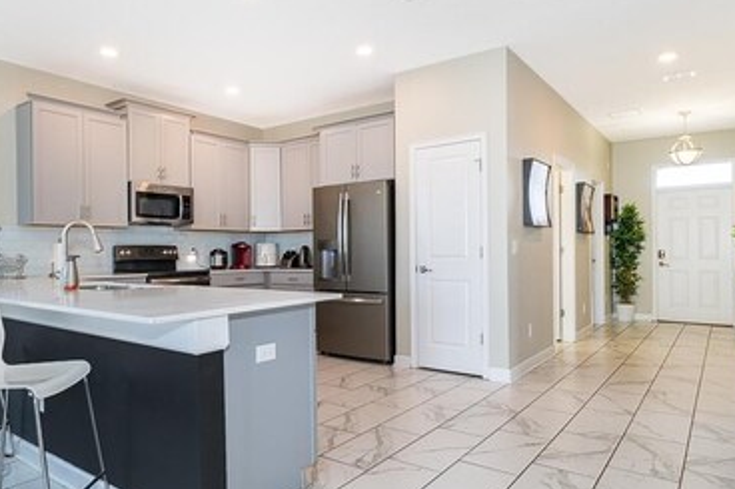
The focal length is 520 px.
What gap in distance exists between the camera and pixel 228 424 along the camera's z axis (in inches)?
79.4

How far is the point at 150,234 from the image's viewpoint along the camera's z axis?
18.3 ft

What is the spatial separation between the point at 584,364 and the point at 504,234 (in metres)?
1.73

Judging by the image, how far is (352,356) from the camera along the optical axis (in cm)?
537

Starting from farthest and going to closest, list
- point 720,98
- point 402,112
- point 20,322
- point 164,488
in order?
point 720,98, point 402,112, point 20,322, point 164,488

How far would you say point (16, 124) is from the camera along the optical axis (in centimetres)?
438

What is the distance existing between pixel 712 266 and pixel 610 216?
1511 millimetres

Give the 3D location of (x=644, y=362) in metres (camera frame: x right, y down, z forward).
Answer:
(2.66, 1.17, 5.49)

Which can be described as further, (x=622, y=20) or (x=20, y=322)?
(x=622, y=20)

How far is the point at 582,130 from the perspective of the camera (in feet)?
23.2

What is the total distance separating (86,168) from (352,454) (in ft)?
12.0

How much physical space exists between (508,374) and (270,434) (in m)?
2.80

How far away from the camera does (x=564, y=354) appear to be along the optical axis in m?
5.82

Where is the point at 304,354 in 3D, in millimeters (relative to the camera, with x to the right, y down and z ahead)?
(-313, 519, 2428)

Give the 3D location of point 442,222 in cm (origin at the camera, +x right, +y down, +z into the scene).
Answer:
(64, -19, 490)

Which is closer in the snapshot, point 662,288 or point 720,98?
point 720,98

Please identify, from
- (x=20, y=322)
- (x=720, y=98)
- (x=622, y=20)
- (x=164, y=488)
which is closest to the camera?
(x=164, y=488)

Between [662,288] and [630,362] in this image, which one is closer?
[630,362]

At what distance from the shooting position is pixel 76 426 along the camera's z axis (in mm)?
2335

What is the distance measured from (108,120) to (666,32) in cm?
489

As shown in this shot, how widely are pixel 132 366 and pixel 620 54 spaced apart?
4.74m

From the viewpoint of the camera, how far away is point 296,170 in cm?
660

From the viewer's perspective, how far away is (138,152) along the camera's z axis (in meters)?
5.12
